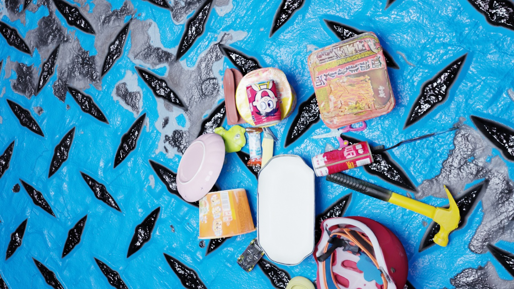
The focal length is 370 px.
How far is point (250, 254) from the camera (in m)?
0.97
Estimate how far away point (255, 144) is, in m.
0.95
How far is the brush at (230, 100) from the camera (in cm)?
95.1
